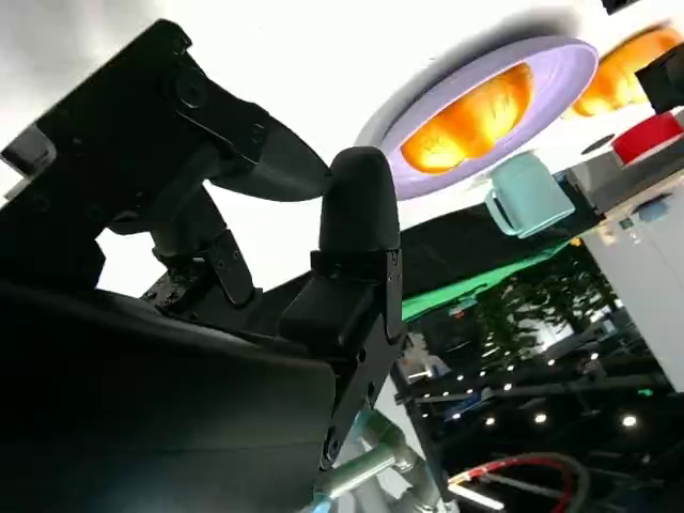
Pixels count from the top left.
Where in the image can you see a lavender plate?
(573, 64)

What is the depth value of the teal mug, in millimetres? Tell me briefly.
Maybe 533 mm.

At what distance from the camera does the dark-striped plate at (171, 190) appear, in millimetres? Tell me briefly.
No dark-striped plate in view, so I can't say.

